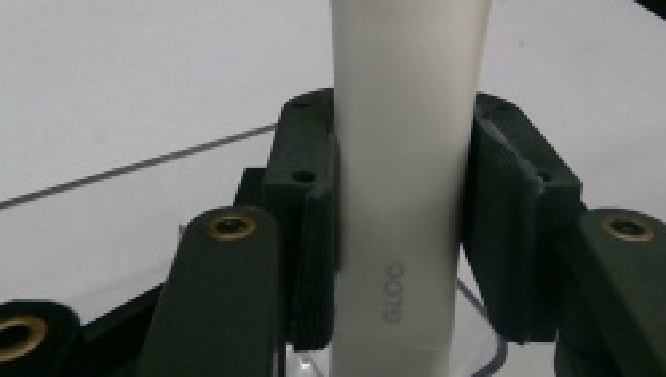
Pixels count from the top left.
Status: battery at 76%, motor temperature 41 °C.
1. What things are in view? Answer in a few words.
Dark gripper jaws, a white tube, a pale surface
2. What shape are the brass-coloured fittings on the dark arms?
They are ring-shaped.
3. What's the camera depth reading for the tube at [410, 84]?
81 mm
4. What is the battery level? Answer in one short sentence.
The battery is at 76%.
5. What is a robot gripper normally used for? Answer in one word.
Grasping
